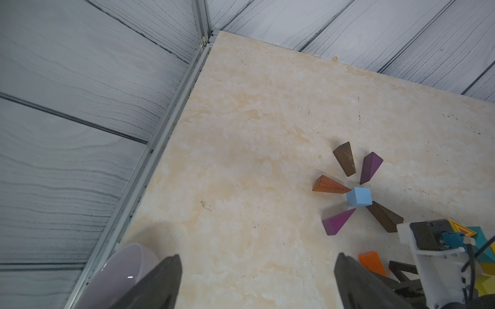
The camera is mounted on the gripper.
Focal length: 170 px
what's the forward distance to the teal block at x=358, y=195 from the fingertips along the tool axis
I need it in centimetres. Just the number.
19.9
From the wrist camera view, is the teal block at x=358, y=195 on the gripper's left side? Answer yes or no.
no
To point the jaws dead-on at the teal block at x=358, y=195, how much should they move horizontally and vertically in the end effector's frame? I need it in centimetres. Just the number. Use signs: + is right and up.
[19.4, -10.6]
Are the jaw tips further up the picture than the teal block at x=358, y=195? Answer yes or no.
no
